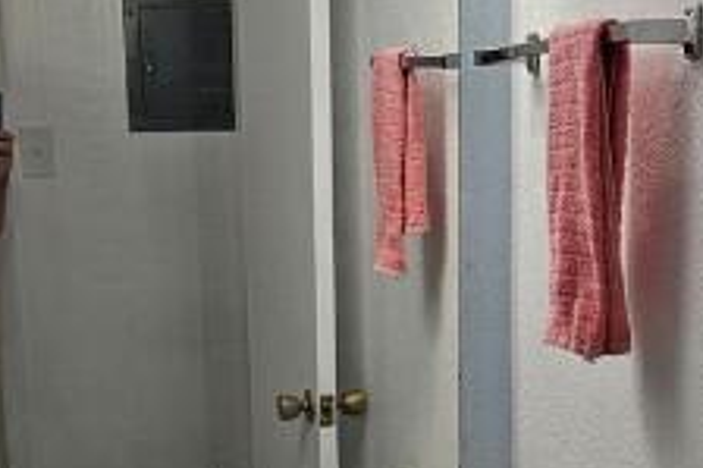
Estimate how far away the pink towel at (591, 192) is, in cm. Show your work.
Endpoints: (587, 23), (587, 361)
Actual size ≈ 32.8 cm
Size in the image = 361 − 23 = 338 px
Focal length ≈ 1600 px
Depth = focal length × actual size / size in the image = 1600 × 32.8 / 338 = 155.3 cm
